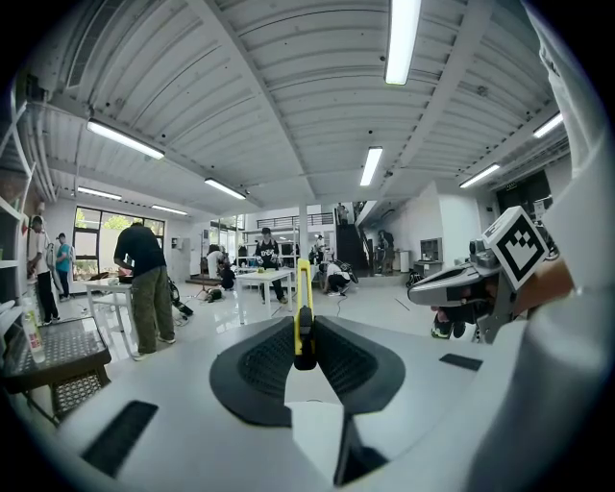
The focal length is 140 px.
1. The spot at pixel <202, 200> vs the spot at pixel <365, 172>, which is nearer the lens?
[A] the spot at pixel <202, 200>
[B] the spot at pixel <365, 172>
B
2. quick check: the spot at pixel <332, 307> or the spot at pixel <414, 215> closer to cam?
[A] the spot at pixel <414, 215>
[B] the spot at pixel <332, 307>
B
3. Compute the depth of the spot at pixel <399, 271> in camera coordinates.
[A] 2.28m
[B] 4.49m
B
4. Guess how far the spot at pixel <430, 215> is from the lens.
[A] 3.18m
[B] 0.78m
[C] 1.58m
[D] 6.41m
A
